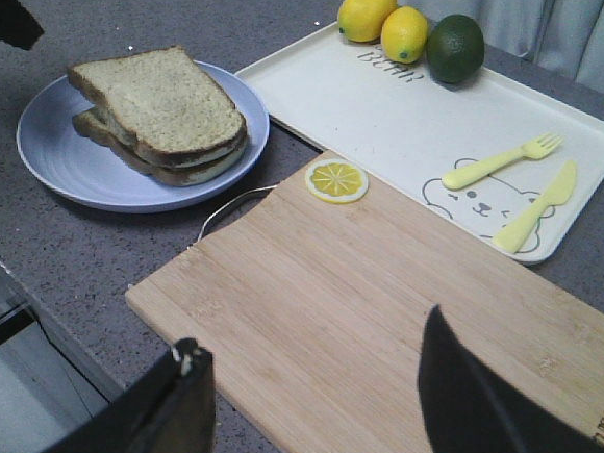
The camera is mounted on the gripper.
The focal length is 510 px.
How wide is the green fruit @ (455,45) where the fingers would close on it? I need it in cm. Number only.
6.4
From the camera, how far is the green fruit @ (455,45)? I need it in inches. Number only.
22.9
